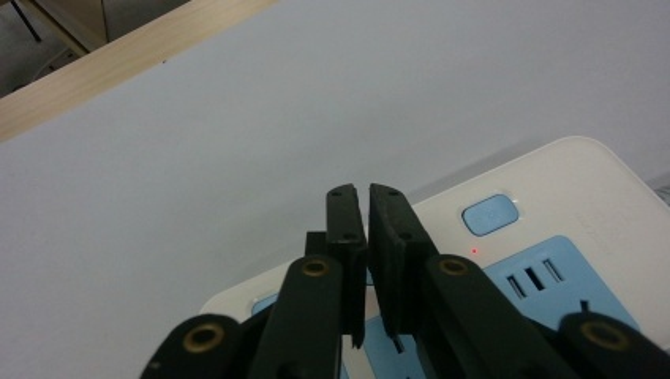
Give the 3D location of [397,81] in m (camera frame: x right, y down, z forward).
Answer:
(0.036, -0.063, 0.197)

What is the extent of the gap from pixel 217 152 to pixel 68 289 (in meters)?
0.106

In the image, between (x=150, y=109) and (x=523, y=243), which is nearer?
(x=523, y=243)

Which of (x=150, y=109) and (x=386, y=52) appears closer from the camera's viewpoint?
(x=386, y=52)

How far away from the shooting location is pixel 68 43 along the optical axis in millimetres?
1231

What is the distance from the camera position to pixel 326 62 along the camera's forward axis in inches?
8.49

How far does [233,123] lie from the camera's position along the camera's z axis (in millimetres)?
208

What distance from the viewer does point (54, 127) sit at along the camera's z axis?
24.3cm

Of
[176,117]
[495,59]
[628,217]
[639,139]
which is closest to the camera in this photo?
[628,217]

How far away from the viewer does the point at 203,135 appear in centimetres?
20.9

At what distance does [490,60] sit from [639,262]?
0.128 m

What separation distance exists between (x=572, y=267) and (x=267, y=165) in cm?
14.4

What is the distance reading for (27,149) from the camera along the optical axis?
23.9 centimetres

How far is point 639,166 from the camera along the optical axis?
0.150 m

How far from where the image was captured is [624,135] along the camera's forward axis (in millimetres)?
157

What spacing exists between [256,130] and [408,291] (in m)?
0.152

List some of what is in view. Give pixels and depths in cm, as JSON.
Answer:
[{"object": "strip", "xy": [569, 206], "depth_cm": 11.8}, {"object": "blue button", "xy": [490, 215], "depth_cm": 12.2}, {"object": "small red light", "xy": [474, 250], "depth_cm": 11.8}]

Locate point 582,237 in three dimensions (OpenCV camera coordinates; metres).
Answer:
(0.081, 0.016, 0.112)
